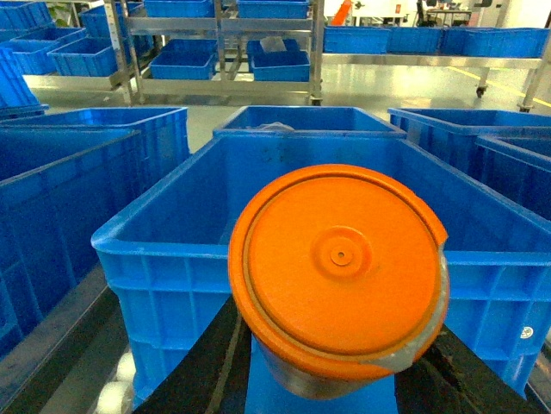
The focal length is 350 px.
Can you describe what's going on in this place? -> Black gripper fingers hold a shiny orange and silver object in front of a large blue bin. More blue bins stand on either side, and others sit on metal racks in the background. It looks like a warehouse or storage area.
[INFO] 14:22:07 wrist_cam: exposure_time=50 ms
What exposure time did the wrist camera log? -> 50 ms
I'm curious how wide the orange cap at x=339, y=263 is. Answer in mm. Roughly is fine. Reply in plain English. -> Approximately 41 millimetres.
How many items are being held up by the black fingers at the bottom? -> There is one item held by the black fingers.
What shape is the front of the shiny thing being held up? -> Its front is round.
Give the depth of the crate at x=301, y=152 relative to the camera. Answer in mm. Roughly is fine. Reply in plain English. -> It's about 604 millimetres away.
